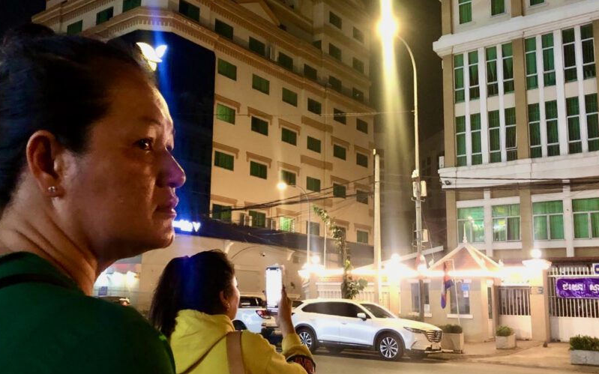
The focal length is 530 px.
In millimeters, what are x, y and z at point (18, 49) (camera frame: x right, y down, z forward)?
(-561, -274, 1035)

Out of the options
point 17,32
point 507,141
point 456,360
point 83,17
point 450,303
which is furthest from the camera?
point 83,17

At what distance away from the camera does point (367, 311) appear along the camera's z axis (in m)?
15.6

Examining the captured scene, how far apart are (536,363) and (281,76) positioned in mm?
28096

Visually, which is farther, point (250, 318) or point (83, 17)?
point (83, 17)

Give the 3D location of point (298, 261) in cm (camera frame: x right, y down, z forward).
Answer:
(-12, 503, 3551)

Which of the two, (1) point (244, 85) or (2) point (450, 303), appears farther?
(1) point (244, 85)

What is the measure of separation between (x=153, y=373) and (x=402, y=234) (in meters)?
52.2

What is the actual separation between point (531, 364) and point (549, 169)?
12062 millimetres

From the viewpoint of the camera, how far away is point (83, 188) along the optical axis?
0.96 metres

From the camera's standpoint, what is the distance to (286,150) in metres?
38.1

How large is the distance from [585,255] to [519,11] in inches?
466

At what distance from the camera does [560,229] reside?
2383 centimetres

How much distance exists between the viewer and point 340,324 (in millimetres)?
15564

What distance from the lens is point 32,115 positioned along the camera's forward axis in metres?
0.96

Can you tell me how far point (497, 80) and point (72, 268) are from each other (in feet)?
91.8

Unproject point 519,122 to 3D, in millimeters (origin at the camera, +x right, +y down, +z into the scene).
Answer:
(10242, -2994, 25402)

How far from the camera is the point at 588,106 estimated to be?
2419 cm

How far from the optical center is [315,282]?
2469cm

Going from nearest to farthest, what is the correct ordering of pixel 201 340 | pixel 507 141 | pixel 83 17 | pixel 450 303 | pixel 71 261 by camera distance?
pixel 71 261, pixel 201 340, pixel 450 303, pixel 507 141, pixel 83 17

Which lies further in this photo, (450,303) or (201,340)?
(450,303)

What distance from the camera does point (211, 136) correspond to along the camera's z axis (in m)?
32.4

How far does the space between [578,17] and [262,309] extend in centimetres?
1955
